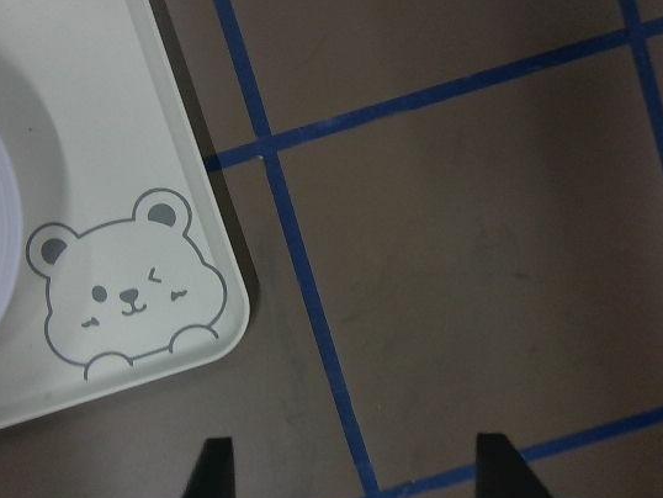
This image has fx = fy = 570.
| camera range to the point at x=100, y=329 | 13.8 inches |
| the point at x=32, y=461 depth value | 13.9 inches |
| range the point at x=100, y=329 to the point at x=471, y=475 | 9.9 inches |
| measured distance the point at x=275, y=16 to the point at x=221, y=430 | 10.1 inches |
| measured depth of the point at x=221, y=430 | 14.1 inches |
